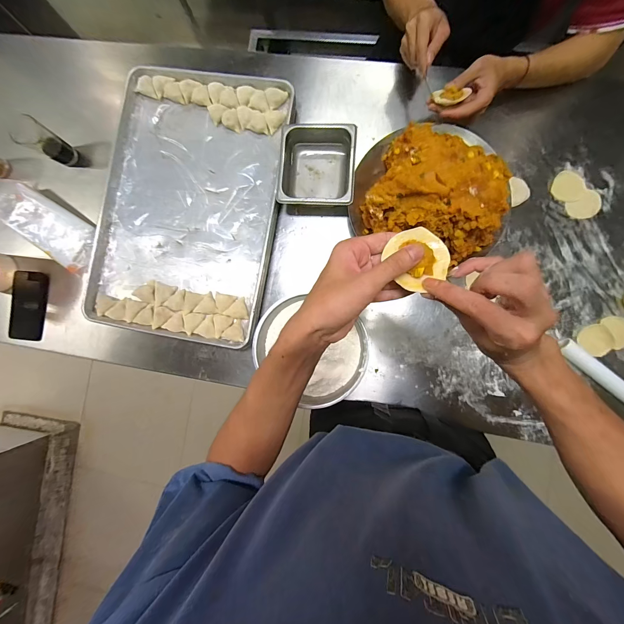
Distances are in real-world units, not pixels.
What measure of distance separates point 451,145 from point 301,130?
0.318 meters

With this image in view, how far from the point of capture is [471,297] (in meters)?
0.252

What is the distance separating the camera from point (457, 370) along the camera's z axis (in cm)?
62.6

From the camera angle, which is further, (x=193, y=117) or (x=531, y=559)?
(x=193, y=117)

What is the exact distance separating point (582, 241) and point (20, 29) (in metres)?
2.572

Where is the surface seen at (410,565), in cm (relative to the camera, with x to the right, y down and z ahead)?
(6.7, 17.4, 19.6)

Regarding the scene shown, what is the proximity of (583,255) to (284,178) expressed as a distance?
0.676 meters

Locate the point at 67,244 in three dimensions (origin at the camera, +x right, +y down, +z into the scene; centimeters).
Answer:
(-61.9, -17.0, 72.0)

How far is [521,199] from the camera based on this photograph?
63.1 centimetres

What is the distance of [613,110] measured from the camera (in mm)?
638

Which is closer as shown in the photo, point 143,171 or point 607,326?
point 607,326

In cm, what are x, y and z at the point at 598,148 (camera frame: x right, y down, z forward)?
(64.5, -36.7, 64.0)

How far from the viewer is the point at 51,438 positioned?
1.694 m

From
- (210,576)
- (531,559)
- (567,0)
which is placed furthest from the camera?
(567,0)

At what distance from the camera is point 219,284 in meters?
0.670

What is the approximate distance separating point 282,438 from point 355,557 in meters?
0.176

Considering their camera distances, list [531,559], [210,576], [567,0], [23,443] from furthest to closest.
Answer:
[23,443], [567,0], [531,559], [210,576]

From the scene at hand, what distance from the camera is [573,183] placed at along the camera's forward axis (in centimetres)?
63.4

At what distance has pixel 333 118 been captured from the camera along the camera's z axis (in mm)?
683

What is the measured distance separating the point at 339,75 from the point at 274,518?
874 mm

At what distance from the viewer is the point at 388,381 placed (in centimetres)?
63.3

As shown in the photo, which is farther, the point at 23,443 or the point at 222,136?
the point at 23,443

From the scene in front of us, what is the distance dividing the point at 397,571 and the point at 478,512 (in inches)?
5.24
